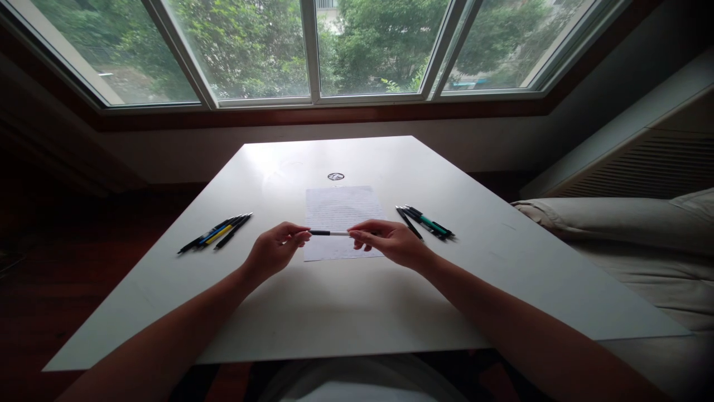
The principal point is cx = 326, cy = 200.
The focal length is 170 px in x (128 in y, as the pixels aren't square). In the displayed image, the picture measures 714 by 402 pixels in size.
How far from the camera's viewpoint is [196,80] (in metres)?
1.014

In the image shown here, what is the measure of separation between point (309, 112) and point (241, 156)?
80.4 centimetres

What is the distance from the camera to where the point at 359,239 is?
28.3cm

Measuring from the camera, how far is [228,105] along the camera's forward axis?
118.9 cm

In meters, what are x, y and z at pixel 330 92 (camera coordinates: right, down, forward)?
(0.153, -5.299, 6.450)

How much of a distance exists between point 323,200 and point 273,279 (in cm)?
28.6

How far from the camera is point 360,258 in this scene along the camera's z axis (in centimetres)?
36.5

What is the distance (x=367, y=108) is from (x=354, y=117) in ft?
0.444

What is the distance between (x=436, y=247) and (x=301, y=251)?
0.290 m

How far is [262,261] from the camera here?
0.904 ft

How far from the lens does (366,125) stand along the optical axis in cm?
149.0

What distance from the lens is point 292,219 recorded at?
1.522ft

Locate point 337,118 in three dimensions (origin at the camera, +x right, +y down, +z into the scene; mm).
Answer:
(87, -851, 1366)

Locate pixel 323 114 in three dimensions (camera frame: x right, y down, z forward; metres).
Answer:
(-0.019, -0.852, 1.301)

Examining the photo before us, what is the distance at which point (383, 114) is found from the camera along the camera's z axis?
1.354 meters

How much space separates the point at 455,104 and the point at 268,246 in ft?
5.506

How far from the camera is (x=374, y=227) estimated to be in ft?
0.947
